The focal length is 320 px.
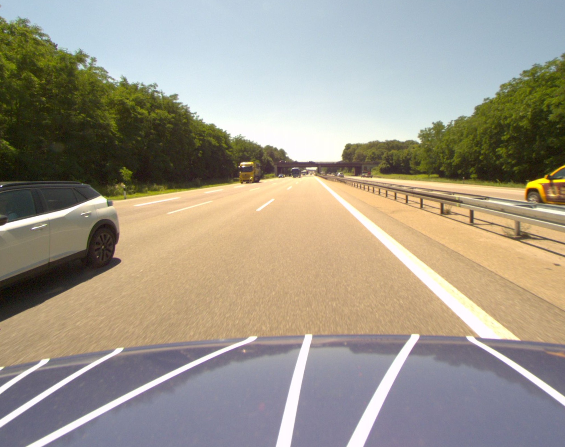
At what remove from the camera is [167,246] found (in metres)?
7.98

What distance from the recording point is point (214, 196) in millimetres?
25360

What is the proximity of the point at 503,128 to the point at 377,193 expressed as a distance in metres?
33.6

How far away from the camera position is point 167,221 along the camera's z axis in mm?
12272

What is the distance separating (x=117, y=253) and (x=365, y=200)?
1327 cm

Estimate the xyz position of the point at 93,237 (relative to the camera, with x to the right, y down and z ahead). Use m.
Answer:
(-3.12, 0.19, 5.68)

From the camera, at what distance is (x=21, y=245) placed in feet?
14.4

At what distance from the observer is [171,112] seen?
46.2 m

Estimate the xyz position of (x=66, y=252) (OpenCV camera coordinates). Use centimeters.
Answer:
(-320, 39, 515)

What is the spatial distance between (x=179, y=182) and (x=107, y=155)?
15.0 m

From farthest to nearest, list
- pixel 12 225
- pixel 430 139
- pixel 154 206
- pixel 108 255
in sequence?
pixel 430 139 > pixel 154 206 > pixel 108 255 > pixel 12 225

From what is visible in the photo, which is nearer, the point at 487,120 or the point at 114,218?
the point at 114,218

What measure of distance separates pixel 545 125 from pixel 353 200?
29156 mm

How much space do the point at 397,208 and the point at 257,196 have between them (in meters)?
12.0

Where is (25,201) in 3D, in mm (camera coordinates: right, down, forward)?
(-3539, -356, 4717)

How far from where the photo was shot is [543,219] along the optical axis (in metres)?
6.16

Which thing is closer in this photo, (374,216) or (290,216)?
(374,216)

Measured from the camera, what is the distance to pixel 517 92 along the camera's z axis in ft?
118

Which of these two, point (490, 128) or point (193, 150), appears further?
point (193, 150)

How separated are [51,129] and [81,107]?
3.05 meters

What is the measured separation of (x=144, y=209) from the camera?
1736cm

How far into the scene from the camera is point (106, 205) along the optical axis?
632 cm

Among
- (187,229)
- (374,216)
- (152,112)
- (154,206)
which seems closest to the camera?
(187,229)
